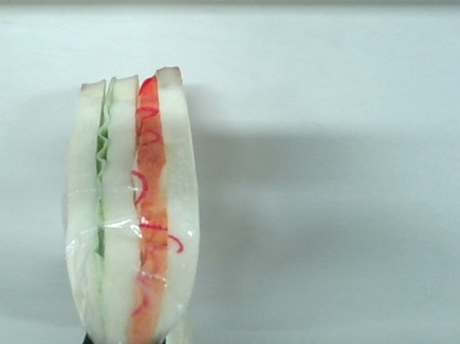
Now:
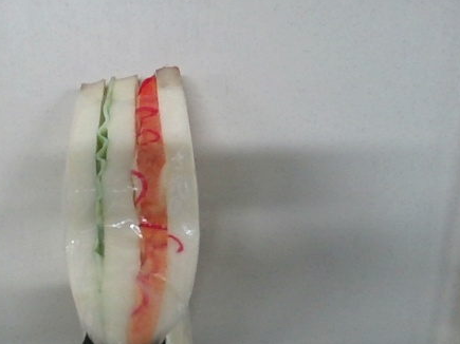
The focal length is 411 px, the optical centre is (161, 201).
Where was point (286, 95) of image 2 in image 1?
[396, 127]
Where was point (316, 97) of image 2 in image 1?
[423, 130]
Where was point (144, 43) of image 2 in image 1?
[279, 77]
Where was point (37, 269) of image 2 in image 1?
hidden
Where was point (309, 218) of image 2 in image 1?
[401, 233]
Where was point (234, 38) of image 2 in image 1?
[358, 76]
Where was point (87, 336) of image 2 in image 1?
on the gripper
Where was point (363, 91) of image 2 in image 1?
out of view
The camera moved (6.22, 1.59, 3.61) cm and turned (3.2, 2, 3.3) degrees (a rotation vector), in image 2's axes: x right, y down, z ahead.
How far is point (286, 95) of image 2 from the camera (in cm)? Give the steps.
In image 1: (396, 127)
Lens distortion: small
With the camera's turn undone = (396, 127) rotated by (-3.2, -2, -3.3) degrees = (371, 139)
Parallax in x = 371 - 286 = 85 px
Pixels from centre = 371 - 161 = 210 px
Depth = (focal length × move right - pixels from centre × move ahead) / parallax = (411 × 6.22 - 210 × 3.61) / 85 = (2556.42 - 758.1) / 85 = 1798.32 / 85 = 21.2 cm
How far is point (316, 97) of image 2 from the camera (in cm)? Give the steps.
In image 1: (423, 130)
Lens distortion: small
With the camera's turn undone = (423, 130) rotated by (-3.2, -2, -3.3) degrees = (397, 141)
Parallax in x = 397 - 316 = 81 px
Pixels from centre = 397 - 161 = 236 px
Depth = (focal length × move right - pixels from centre × move ahead) / parallax = (411 × 6.22 - 236 × 3.61) / 81 = (2556.42 - 851.96) / 81 = 1704.46 / 81 = 21.0 cm
